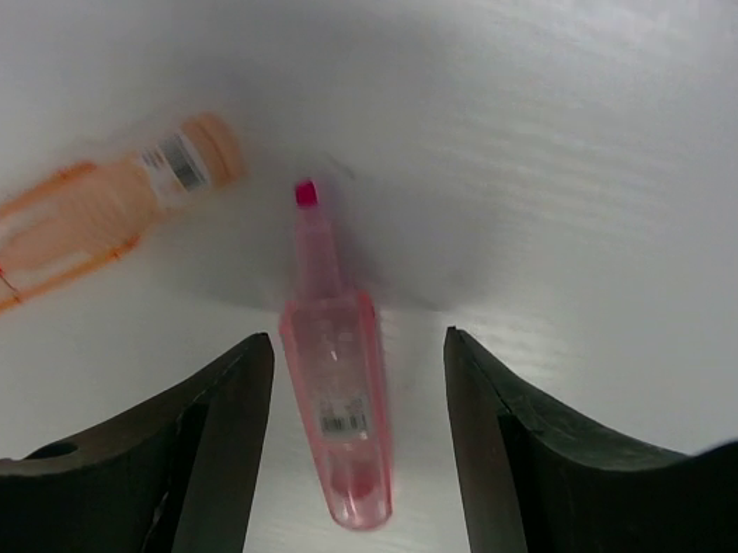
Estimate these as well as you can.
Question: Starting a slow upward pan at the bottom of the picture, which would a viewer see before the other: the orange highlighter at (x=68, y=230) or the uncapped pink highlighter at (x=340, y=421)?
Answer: The uncapped pink highlighter.

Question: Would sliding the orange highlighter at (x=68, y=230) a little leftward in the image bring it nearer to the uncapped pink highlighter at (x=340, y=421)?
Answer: No.

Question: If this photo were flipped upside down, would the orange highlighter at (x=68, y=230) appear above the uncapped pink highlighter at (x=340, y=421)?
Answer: No.

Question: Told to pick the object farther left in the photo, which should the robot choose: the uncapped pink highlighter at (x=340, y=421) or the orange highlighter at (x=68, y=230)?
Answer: The orange highlighter.

